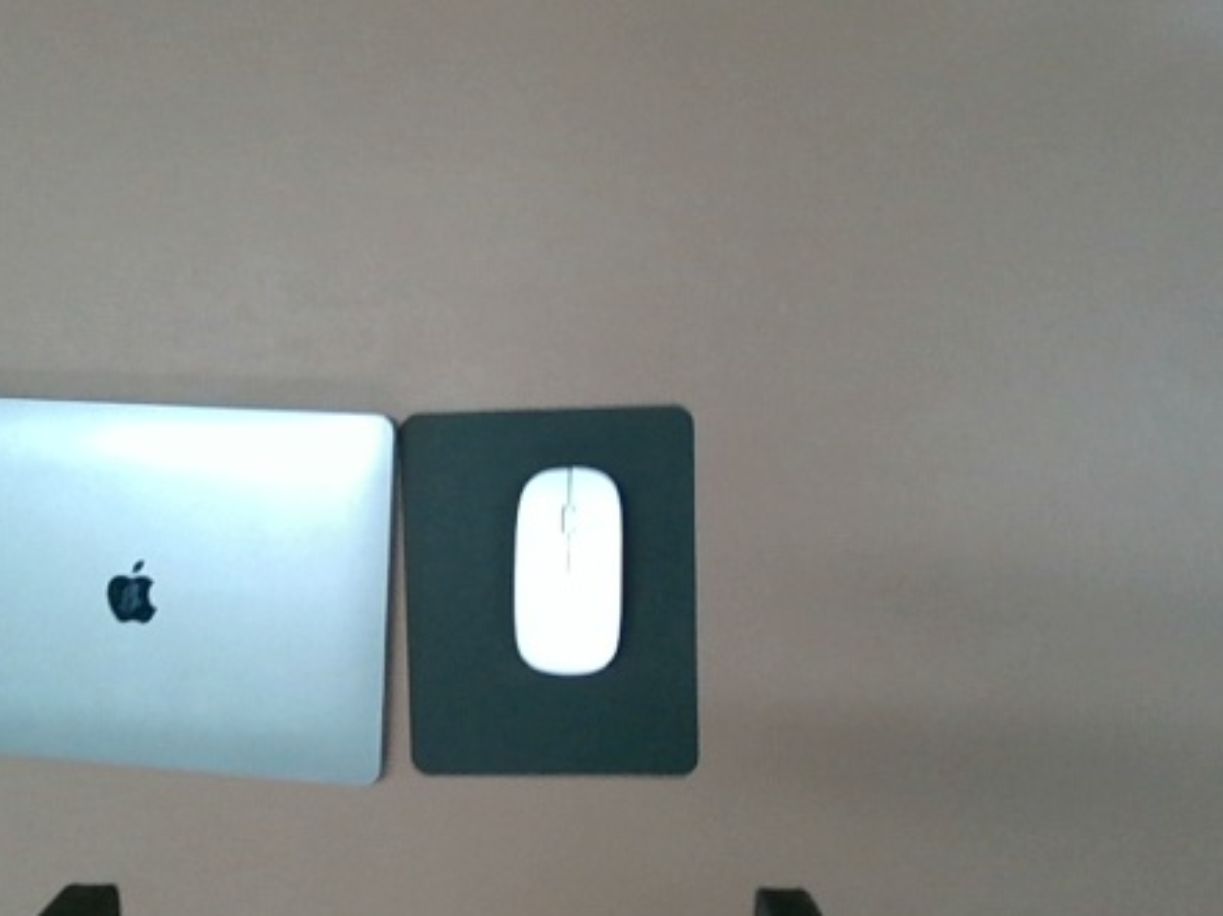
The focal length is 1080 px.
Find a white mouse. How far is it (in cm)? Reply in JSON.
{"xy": [571, 518], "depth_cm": 58.8}
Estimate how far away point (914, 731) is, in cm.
59.2
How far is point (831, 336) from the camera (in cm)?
58.3
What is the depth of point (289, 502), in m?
0.61
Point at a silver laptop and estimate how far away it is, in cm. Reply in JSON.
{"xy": [128, 582], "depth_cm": 62.2}
